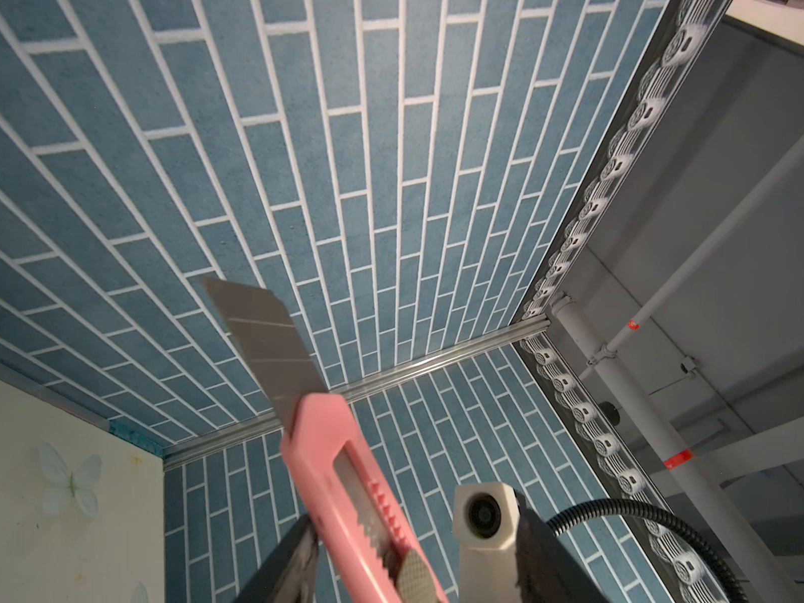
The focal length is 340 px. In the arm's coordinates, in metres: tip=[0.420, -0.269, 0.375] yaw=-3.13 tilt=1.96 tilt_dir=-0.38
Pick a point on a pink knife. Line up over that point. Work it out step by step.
Pink knife: at (321, 485)
Going straight down, the gripper lands at: (365, 551)
Error right in the image ≈ -0.013 m
Error up in the image ≈ -0.017 m (measured parallel to the ground, though from here the point appears above the landing spot)
Image right, in the arm's axes = (cos(yaw), sin(yaw)) = (cos(-3.13), sin(-3.13)) = (-1.000, -0.012)
Image up, in the arm's axes = (-sin(yaw), cos(yaw)) = (0.012, -1.000)
Move = error right * image right + error up * image up = -0.013 * (-1.000, -0.012) + (-0.017) * (0.012, -1.000) = (0.013, 0.017) m
New position = tip + move = (0.420, -0.269) + (0.013, 0.017) = (0.433, -0.252) m
Distance to move = sqrt(0.013^2 + 0.017^2) = 0.021 m
Lined up before the move (within 0.02 m)? 0.021 >= 0.02, so no
